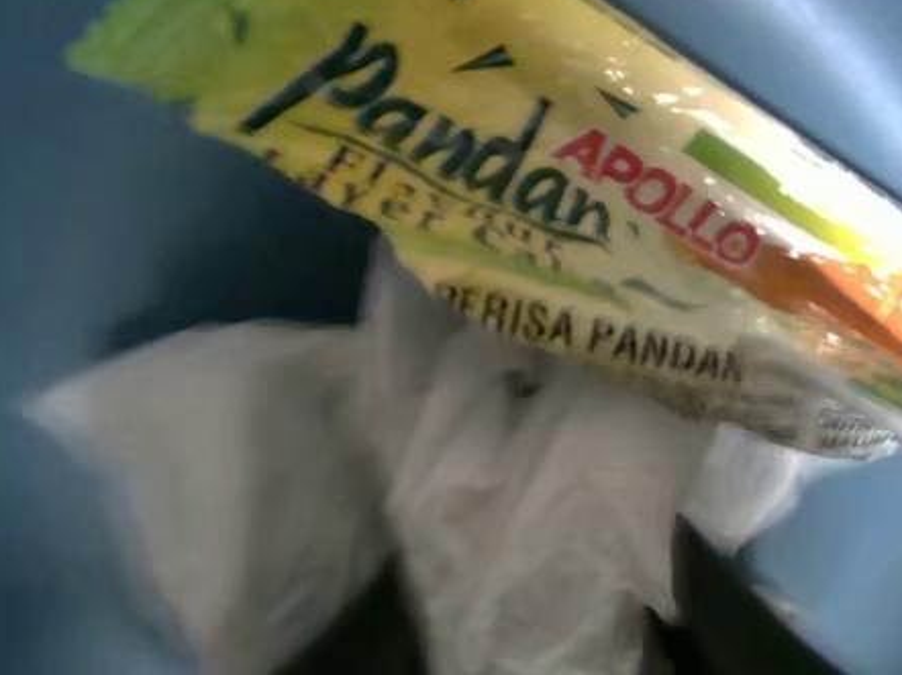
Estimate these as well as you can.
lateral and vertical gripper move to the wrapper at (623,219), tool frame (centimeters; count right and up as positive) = 1, 5
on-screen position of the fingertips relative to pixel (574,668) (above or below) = above
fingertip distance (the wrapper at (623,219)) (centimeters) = 5
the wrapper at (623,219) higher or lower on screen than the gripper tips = higher
